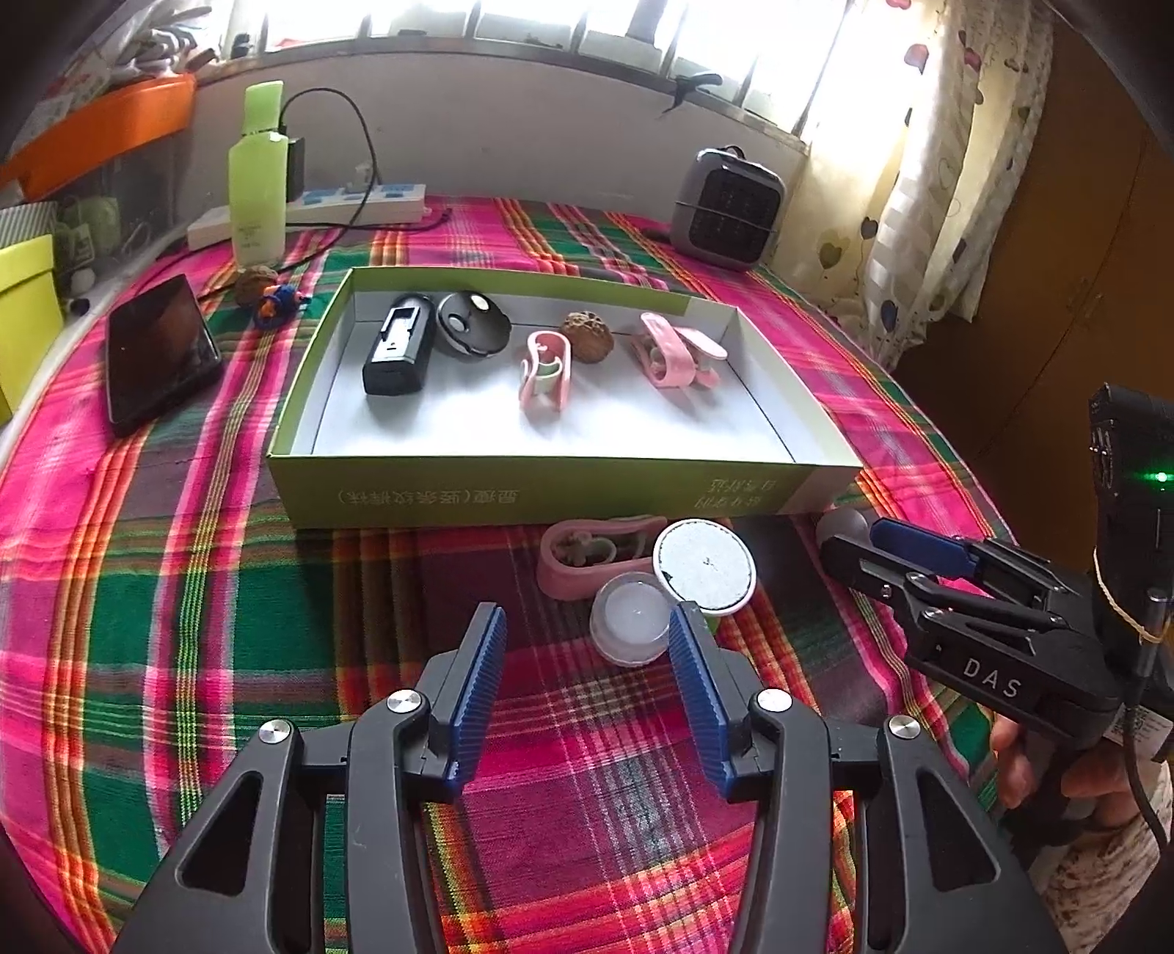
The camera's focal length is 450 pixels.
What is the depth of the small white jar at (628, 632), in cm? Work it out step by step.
Physical span ~ 2.9 cm
Opposite edges: (624, 667), (636, 572)
Span in the image = sqrt((636 - 624)**2 + (667 - 572)**2) = 96 px
Distance = focal length * physical span / span in the image = 450 * 2.9 / 96 = 13.6 cm
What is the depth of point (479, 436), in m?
0.19
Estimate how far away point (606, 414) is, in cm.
21.4
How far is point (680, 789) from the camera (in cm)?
11.5
